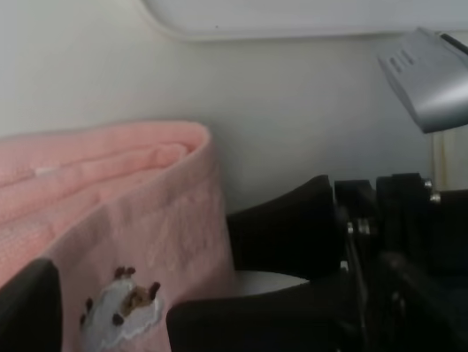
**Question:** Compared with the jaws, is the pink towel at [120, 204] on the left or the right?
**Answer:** left

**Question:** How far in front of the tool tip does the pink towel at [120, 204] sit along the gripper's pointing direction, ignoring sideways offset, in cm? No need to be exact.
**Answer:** 5 centimeters

